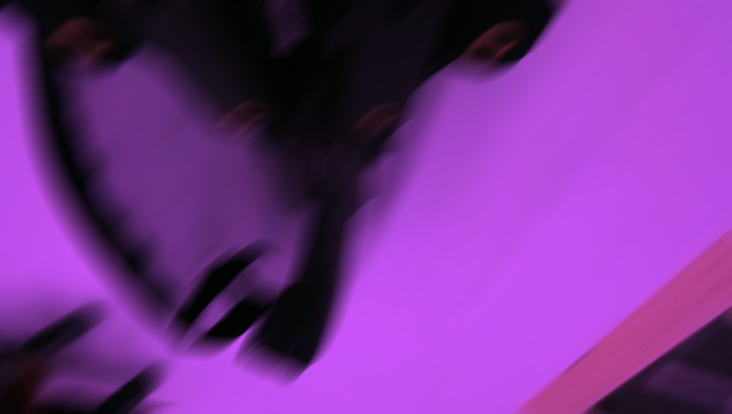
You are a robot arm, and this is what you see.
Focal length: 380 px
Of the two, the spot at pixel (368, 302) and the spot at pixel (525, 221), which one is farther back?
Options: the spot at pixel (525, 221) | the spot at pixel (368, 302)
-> the spot at pixel (368, 302)
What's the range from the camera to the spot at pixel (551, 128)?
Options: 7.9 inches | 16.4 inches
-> 7.9 inches
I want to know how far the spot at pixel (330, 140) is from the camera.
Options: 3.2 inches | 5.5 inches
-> 3.2 inches
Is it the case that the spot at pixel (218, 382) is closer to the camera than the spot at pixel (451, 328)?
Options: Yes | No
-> No
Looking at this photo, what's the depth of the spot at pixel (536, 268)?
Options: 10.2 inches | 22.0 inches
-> 10.2 inches
